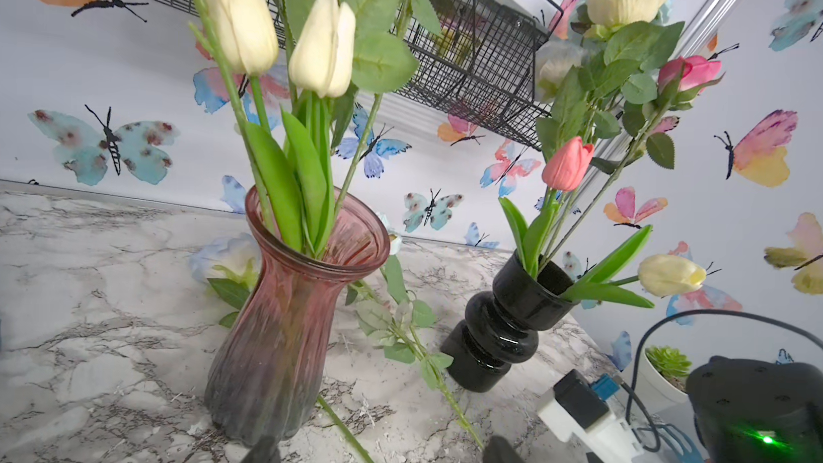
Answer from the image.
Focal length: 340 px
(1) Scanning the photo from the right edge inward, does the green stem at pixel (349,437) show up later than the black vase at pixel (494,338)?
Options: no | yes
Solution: yes
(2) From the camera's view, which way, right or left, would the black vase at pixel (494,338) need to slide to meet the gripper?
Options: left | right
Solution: left
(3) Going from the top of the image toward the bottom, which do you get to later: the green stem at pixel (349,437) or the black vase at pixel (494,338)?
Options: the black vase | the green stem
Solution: the green stem
